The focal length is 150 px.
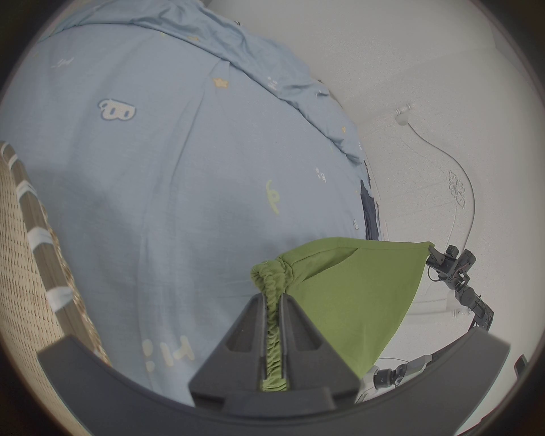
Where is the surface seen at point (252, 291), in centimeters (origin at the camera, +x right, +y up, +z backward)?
(-2.3, -8.6, -16.0)

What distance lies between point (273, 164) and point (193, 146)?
0.424ft

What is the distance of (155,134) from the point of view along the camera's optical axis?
0.398ft

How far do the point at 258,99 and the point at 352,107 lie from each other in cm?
145.2

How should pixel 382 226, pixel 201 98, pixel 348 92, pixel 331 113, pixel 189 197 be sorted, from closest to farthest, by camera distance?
pixel 189 197 → pixel 201 98 → pixel 331 113 → pixel 382 226 → pixel 348 92

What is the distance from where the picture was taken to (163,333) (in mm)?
88

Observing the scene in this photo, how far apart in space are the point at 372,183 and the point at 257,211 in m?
1.042

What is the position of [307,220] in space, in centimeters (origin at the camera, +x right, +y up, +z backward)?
(6.6, -0.3, -26.8)

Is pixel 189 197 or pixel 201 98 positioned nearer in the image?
pixel 189 197

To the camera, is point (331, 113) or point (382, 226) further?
point (382, 226)

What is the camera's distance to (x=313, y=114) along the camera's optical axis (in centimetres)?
41.2

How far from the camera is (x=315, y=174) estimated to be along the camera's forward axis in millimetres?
338

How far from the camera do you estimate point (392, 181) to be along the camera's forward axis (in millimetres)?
791

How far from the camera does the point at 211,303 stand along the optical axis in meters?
0.127

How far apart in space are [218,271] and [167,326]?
7.2cm

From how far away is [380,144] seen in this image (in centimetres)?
86.7

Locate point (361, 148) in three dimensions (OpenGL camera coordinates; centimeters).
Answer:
(48.5, 38.3, -68.1)

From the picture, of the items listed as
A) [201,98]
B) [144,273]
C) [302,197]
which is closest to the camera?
[144,273]

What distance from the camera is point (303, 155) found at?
0.321 metres

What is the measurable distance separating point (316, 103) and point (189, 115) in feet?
1.440

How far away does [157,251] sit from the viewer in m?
0.107

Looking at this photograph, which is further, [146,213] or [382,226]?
[382,226]

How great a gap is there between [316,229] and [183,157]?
0.820 ft
